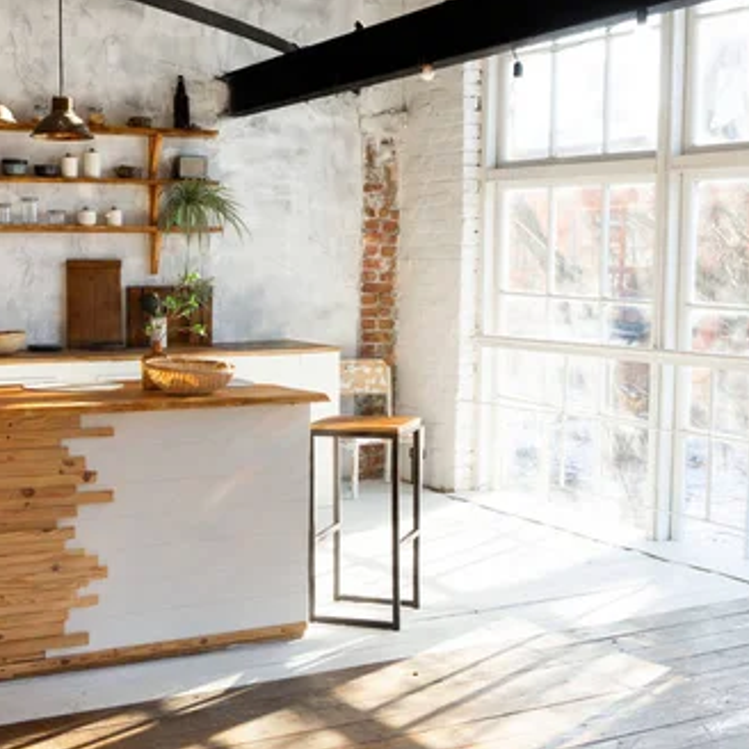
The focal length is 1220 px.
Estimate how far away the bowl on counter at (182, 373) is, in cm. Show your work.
Edge pixels: (141, 372), (233, 377)
Actual size ≈ 36.2 cm
Size in pixels = √((233 - 141)² + (377 - 372)²) = 92 px
Distance = focal length × actual size / size in pixels = 1220 × 36.2 / 92 = 480.0 cm
